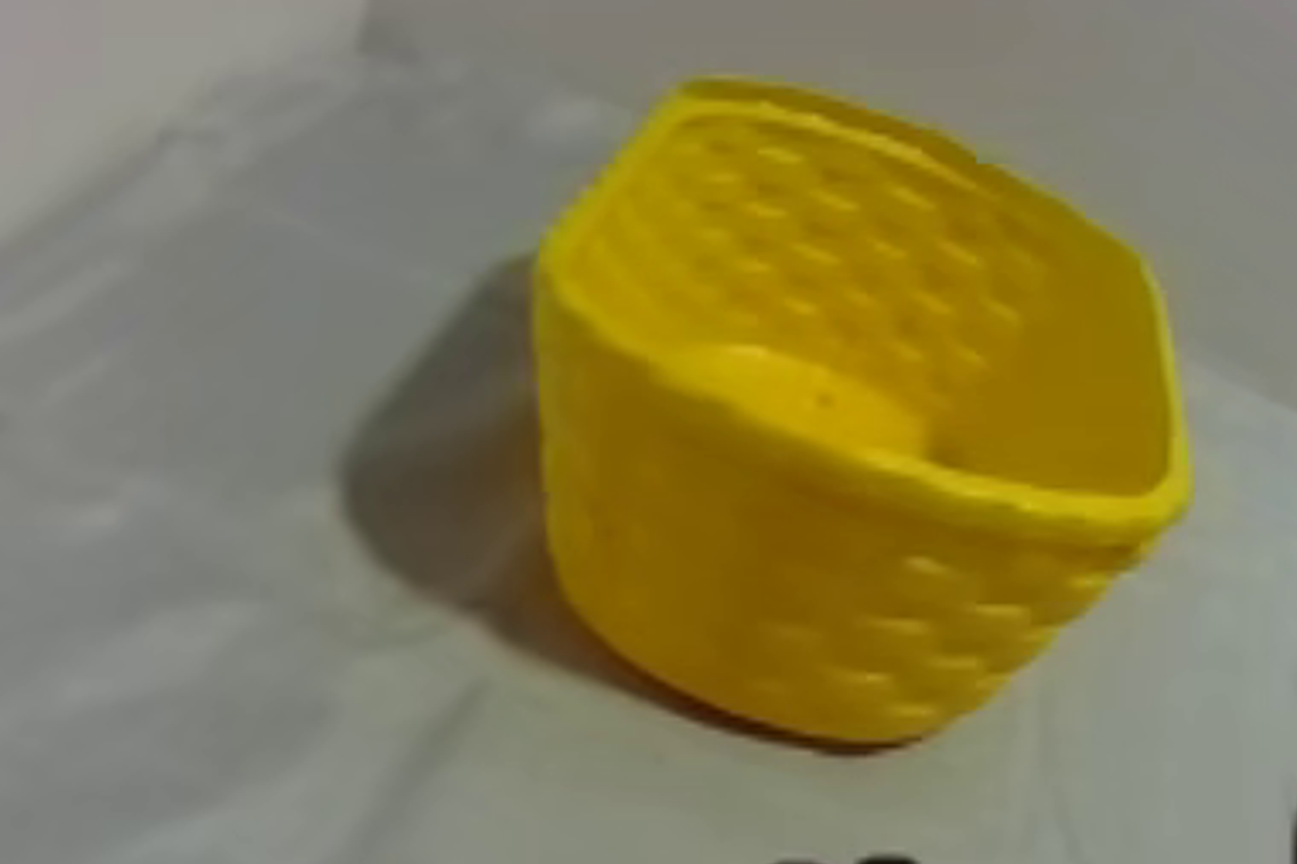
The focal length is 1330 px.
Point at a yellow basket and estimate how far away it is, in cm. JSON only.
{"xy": [759, 531], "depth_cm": 33.1}
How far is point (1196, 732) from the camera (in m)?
0.459
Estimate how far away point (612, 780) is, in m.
0.371
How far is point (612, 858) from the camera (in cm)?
35.0
